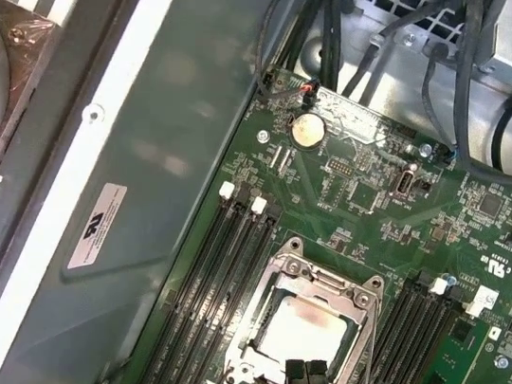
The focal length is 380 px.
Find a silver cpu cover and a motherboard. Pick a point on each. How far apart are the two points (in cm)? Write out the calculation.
Silver cpu cover: pixel (306, 313), depth: about 22.5 cm
Motherboard: pixel (341, 246), depth: about 23.3 cm
Difference in the image plane: about 4.6 cm
Depth difference = 23.3 - 22.5 = 0.8 cm
Straight-line distance = sqrt(difference in the image plane^2 + depth difference^2) = sqrt(4.6^2 + 0.8^2) = 4.7 cm
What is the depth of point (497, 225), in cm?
23.3
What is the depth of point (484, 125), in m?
0.245
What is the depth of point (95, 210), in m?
0.117
